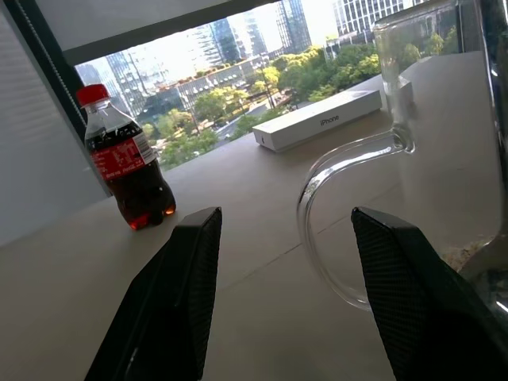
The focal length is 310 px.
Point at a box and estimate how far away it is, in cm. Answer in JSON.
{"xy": [279, 134], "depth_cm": 46.5}
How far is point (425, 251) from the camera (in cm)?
6.8
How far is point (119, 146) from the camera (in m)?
0.332
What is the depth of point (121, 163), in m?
0.338
